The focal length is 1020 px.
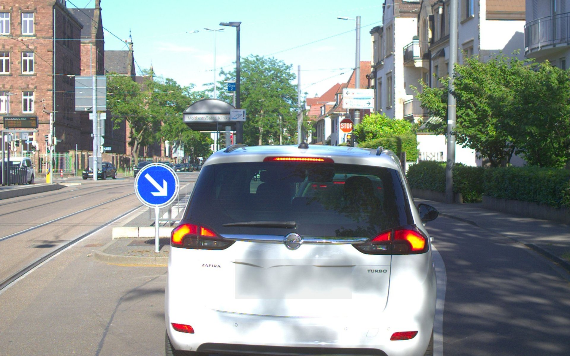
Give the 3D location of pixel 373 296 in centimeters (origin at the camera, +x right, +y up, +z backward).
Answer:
(55, -74, -623)

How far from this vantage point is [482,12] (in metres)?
50.8

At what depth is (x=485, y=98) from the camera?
34504 millimetres

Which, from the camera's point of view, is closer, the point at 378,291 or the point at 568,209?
the point at 378,291

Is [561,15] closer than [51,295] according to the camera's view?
No

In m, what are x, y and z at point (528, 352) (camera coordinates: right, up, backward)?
(2.05, -1.48, -8.50)

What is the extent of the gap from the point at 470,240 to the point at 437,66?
44618 mm

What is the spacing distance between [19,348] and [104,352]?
81cm

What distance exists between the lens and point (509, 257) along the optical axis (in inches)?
664

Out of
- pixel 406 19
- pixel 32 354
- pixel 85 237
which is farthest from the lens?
pixel 406 19

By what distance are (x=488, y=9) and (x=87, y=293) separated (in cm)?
4101

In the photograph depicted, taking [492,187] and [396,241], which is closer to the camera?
[396,241]

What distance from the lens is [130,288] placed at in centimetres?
1211

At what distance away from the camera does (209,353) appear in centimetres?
618

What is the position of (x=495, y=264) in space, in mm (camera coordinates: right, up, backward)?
(3271, -1374, -15687)

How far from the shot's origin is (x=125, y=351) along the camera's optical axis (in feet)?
26.7

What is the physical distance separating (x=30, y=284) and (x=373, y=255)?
23.7 feet

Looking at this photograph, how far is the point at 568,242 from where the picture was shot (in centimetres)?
1936

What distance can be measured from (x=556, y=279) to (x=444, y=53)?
4976cm

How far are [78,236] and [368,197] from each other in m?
14.5

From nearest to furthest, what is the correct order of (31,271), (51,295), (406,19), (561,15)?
1. (51,295)
2. (31,271)
3. (561,15)
4. (406,19)

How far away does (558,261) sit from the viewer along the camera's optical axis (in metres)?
16.4

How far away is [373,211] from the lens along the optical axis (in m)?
6.21
